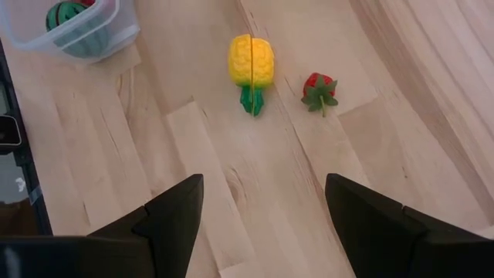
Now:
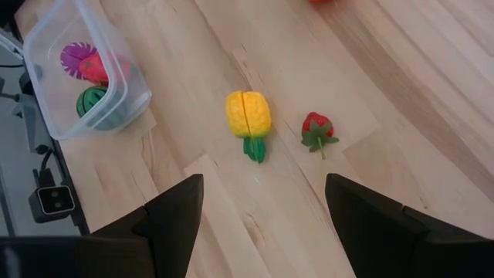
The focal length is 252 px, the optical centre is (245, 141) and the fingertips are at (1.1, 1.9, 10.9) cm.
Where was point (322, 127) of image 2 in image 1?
[327, 85]
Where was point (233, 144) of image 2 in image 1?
[227, 94]
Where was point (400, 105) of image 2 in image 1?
[398, 78]
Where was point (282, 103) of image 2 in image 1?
[283, 56]
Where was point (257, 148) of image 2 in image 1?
[256, 99]
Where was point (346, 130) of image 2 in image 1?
[344, 96]
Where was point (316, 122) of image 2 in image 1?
[323, 78]
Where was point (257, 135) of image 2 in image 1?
[258, 84]
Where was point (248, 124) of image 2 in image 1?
[253, 70]
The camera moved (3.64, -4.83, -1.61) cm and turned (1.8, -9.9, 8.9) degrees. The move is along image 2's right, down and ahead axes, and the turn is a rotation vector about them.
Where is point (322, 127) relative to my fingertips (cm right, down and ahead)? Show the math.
Same point in image 1: (327, 85)
Lens distortion: small
Corrected for the turn = (327, 85) rotated by (-1.8, 9.9, -8.9) degrees = (367, 73)
Disparity in y = 73 − 127 = -54 px
Pixels from centre = 73 − 141 = -68 px
Depth = (focal length × move down − pixels from centre × move ahead) ÷ disparity = (252 × (-4.83) − (-68) × (-1.61)) ÷ (-54) = (-1217.16 − 109.48) ÷ (-54) = -1326.64 ÷ (-54) = 24.6 cm
Right of the camera = (x − centre x) × depth ÷ focal length = (322 − 245) × 24.6 ÷ 252 = 7.5 cm
Down from the camera = (y − centre y) × depth ÷ focal length = (127 − 141) × 24.6 ÷ 252 = -1.4 cm
From the fingertips = (right, down, depth) − fingertips = (7.5, -1.4, 24.6) − (1.1, 1.9, 10.9) = (6.4, -3.3, 13.7) cm
Would closing now pinch that exact spot? no
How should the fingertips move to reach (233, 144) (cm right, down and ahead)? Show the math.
Same point in image 1: (227, 94)
Lens distortion: small
Corrected for the turn = (227, 94) rotated by (-1.8, 9.9, -8.9) degrees = (264, 102)
Disparity in y = 102 − 144 = -42 px
Pixels from centre = 102 − 141 = -39 px
Depth = (focal length × move down − pixels from centre × move ahead) ÷ disparity = (252 × (-4.83) − (-39) × (-1.61)) ÷ (-42) = (-1217.16 − 62.79) ÷ (-42) = -1279.95 ÷ (-42) = 30.5 cm
Right of the camera = (x − centre x) × depth ÷ focal length = (233 − 245) × 30.5 ÷ 252 = -1.5 cm
Down from the camera = (y − centre y) × depth ÷ focal length = (144 − 141) × 30.5 ÷ 252 = 0.4 cm
From the fingertips = (right, down, depth) − fingertips = (-1.5, 0.4, 30.5) − (1.1, 1.9, 10.9) = (-2.6, -1.5, 19.6) cm
Would closing now pinch that exact spot? no
